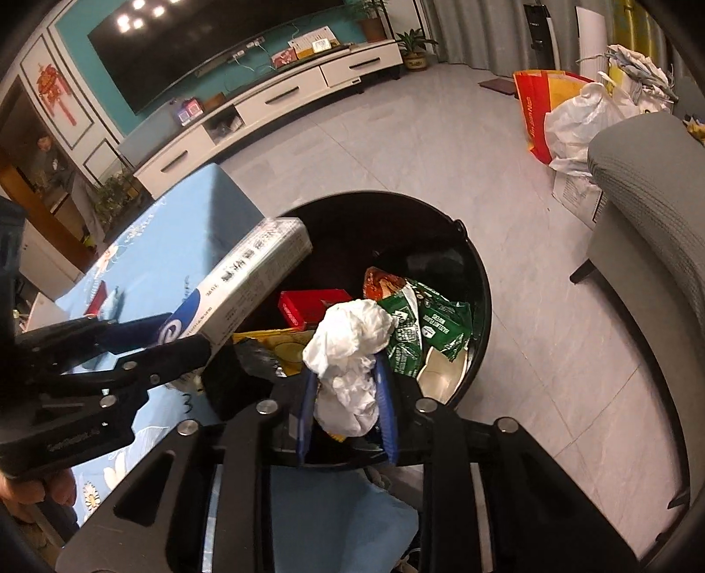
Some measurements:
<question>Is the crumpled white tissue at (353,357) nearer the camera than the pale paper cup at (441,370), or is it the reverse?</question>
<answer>the crumpled white tissue</answer>
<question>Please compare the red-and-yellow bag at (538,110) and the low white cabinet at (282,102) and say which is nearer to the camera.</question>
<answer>the red-and-yellow bag</answer>
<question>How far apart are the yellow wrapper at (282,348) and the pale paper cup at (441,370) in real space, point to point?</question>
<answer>~13.7 centimeters</answer>
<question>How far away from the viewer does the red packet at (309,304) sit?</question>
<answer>~29.1 centimeters</answer>
